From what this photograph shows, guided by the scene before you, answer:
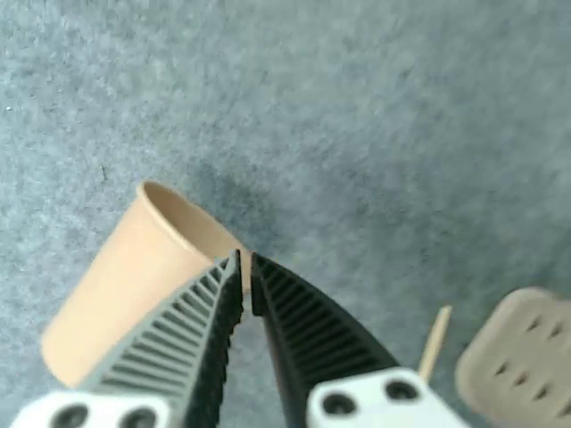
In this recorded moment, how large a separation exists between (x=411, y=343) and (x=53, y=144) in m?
0.248

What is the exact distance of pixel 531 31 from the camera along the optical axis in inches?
9.30

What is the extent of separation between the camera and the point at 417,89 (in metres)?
0.235

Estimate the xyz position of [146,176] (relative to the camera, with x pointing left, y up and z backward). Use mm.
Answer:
(79, 21, -246)

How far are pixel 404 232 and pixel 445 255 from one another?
2.7cm

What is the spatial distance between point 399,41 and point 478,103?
58mm

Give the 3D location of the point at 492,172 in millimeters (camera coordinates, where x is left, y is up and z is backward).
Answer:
(-124, 22, -235)

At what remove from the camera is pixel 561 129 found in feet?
0.768

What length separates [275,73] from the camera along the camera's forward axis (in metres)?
0.240

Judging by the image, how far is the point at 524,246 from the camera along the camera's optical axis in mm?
236

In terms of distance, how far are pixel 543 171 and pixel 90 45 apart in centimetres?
28.0

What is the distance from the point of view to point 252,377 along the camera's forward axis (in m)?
0.244

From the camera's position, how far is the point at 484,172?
23.6cm

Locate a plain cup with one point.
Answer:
(134,284)

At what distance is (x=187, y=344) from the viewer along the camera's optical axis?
0.091 metres
